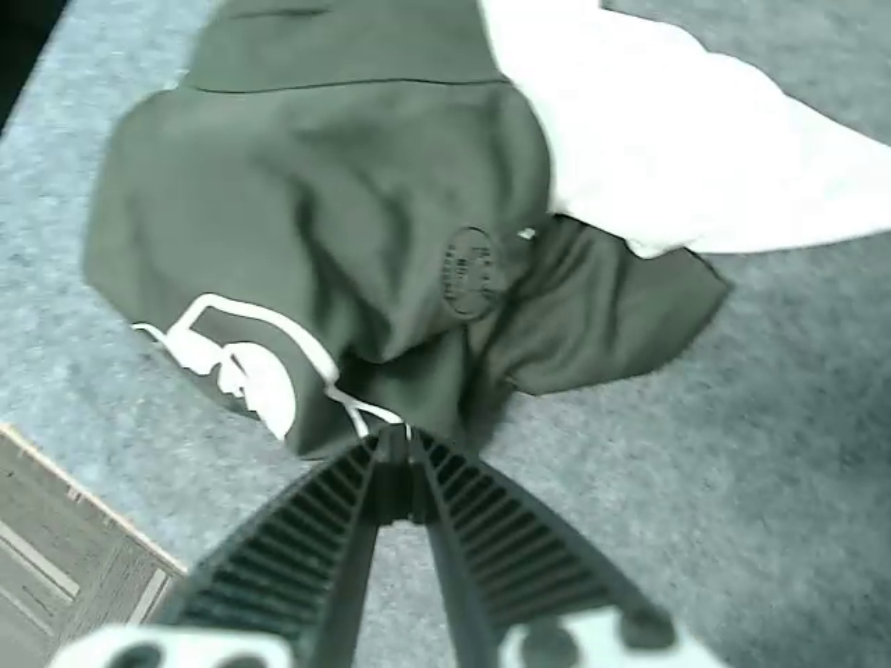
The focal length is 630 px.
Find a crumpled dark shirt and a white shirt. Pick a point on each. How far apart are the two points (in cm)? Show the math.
Crumpled dark shirt: at (336, 209), depth ≈ 22.6 cm
White shirt: at (667, 125), depth ≈ 24.3 cm
Offset in the image plane ≈ 13.0 cm
Depth offset = 24.3 − 22.6 = 1.7 cm
Distance = √(offset in the image plane² + depth offset²) = √(13.0² + 1.7²) = 13.1 cm
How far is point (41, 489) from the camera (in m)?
1.108
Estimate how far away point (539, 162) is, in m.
0.233
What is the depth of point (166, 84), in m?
0.342
